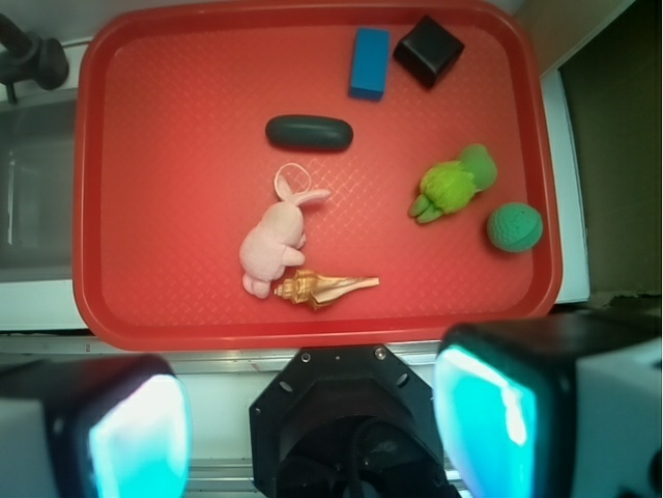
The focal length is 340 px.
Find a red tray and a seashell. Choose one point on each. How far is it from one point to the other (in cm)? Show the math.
Red tray: at (155, 302), depth ≈ 28.5 cm
Seashell: at (318, 287), depth ≈ 26.4 cm
Gap in the image plane ≈ 13.8 cm
Depth gap = 28.5 - 26.4 = 2.1 cm
Total distance = √(gap in the image plane² + depth gap²) = √(13.8² + 2.1²) = 14.0 cm
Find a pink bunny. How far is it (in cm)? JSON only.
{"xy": [272, 243], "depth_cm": 25.7}
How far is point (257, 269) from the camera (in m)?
0.258
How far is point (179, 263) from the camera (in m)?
0.287
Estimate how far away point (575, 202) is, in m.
0.303
